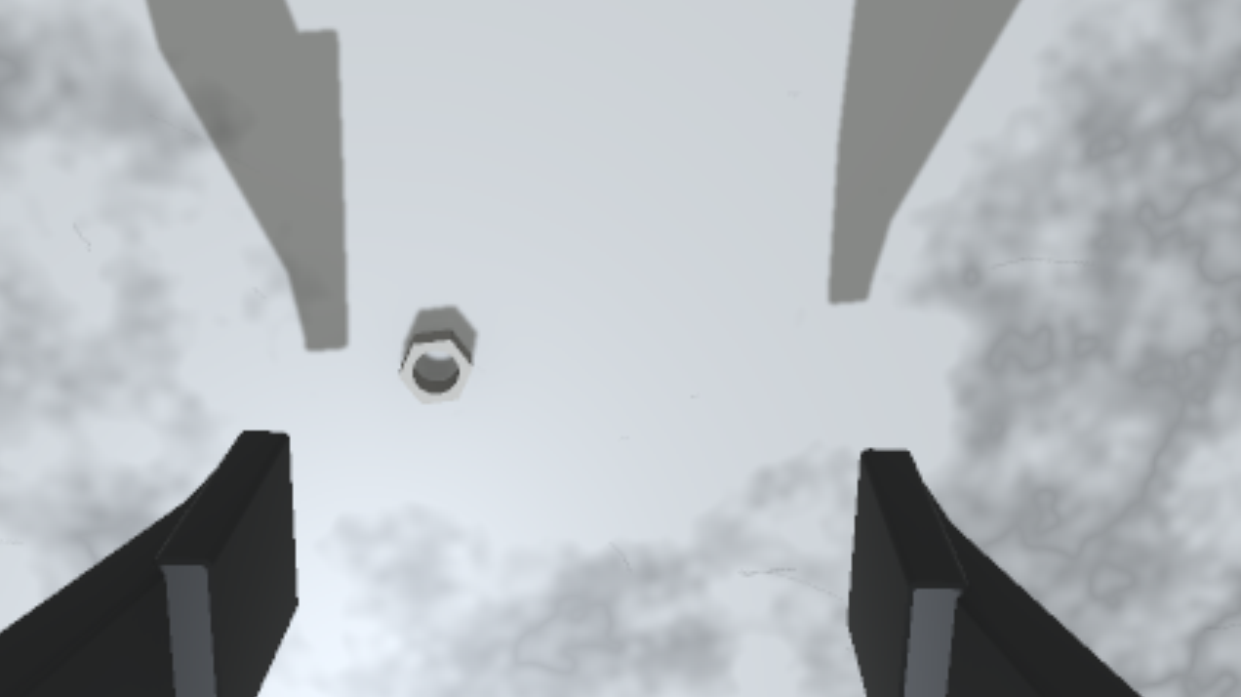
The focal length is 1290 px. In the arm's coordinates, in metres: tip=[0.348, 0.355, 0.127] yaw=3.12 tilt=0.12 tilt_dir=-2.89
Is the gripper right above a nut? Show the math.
Nut: at (437, 388)
Going straight down, the gripper lands at: (556, 413)
Gap right in the picture: about -0.019 m
Gap up in the picture: about 0.006 m
Picture right, in the arm's axes = (cos(yaw), sin(yaw)) = (cos(3.12), sin(3.12)) = (-1.000, 0.022)
Picture up, in the arm's axes = (-sin(yaw), cos(yaw)) = (-0.022, -1.000)
Move = gap right * picture right + gap up * picture up = -0.019 * (-1.000, 0.022) + 0.006 * (-0.022, -1.000) = (0.019, -0.006) m
Goal = tip + move = (0.348, 0.355) + (0.019, -0.006) = (0.367, 0.349) m
Length of the move = sqrt(0.019^2 + (-0.006)^2) = 0.01992 m
Lined up (within 0.02 m)? 0.01992 < 0.02, so yes
